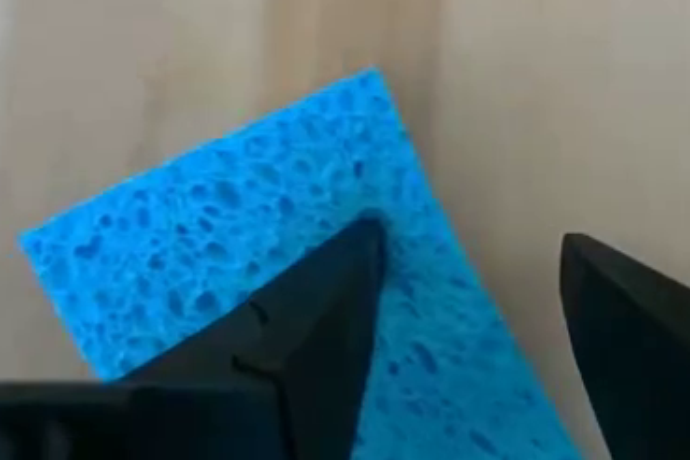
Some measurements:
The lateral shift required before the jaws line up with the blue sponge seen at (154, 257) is 4.8 centimetres to the left.
